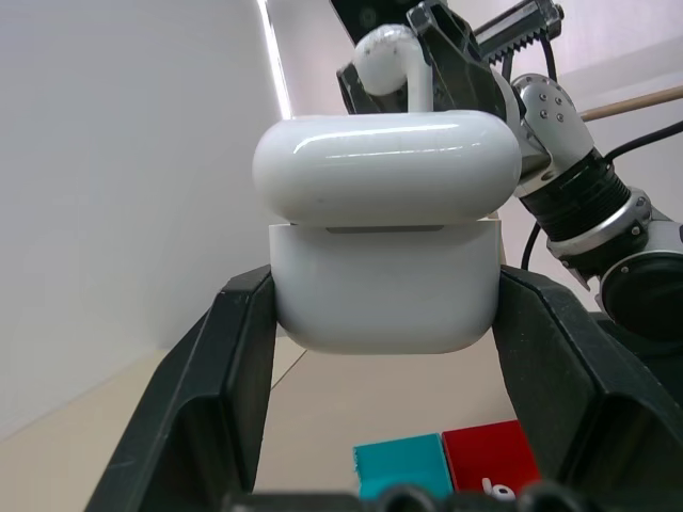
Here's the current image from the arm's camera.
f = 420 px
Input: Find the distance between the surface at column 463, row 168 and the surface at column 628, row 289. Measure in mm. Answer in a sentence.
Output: The surface at column 463, row 168 and the surface at column 628, row 289 are 250 mm apart.
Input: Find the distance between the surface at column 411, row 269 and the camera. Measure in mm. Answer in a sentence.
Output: The picture puts the surface at column 411, row 269 at a depth of 87 mm.
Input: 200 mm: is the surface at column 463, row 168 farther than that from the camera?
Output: No.
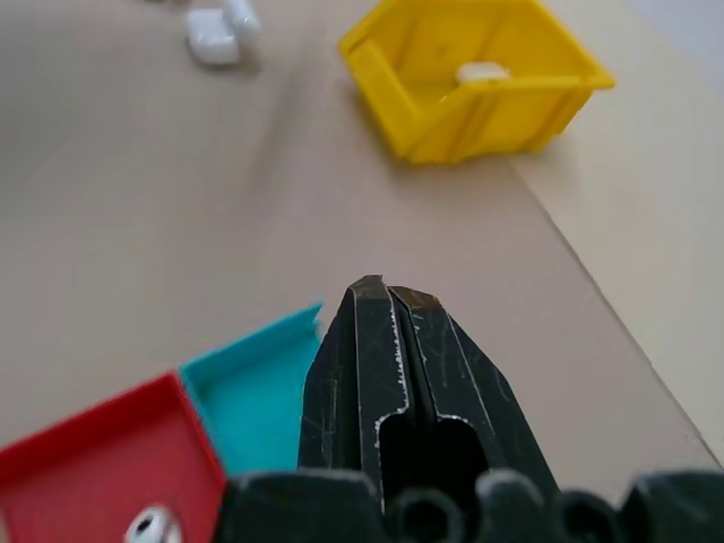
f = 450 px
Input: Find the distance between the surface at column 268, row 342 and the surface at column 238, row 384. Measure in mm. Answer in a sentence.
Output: The surface at column 268, row 342 and the surface at column 238, row 384 are 24 mm apart.
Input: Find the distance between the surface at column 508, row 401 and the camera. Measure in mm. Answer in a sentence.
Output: The picture puts the surface at column 508, row 401 at a depth of 63 mm.
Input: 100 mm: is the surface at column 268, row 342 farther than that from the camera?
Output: Yes.
